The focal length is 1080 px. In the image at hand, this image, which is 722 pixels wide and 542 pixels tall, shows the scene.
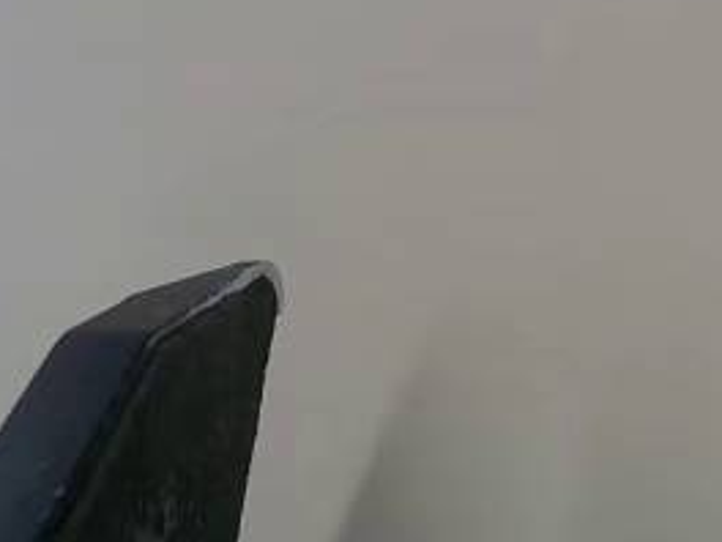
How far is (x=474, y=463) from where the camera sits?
13.0 cm

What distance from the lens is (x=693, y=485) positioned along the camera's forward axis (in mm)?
121

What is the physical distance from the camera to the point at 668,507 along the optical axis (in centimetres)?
12.0

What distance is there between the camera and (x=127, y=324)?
8.1 centimetres

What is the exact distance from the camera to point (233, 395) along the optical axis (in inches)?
3.68

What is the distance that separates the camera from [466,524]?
0.126 metres

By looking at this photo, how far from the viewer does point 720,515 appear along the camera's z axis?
0.118m

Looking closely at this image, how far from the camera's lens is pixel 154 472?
75 millimetres

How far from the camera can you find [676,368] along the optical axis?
0.428 feet
